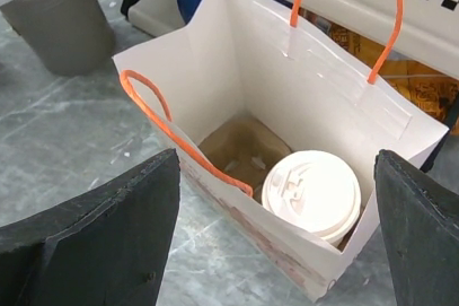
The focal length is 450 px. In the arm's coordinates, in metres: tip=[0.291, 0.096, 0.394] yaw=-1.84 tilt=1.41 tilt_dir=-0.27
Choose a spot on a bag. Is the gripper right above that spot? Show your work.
Bag: at (246, 58)
Spot straight below the gripper: (285, 302)
Error right in the image ≈ -0.039 m
Error up in the image ≈ 0.190 m
Image right, in the arm's axes = (cos(yaw), sin(yaw)) = (cos(-1.84), sin(-1.84)) = (-0.266, -0.964)
Image up, in the arm's axes = (-sin(yaw), cos(yaw)) = (0.964, -0.266)
Move = error right × image right + error up × image up = -0.039 × (-0.266, -0.964) + 0.190 × (0.964, -0.266) = (0.194, -0.013) m
New position = tip + move = (0.291, 0.096) + (0.194, -0.013) = (0.485, 0.083) m
Distance to move = √(0.194² + (-0.013)²) = 0.194 m
Lined up (within 0.02 m)? 0.194 ≥ 0.02, so no
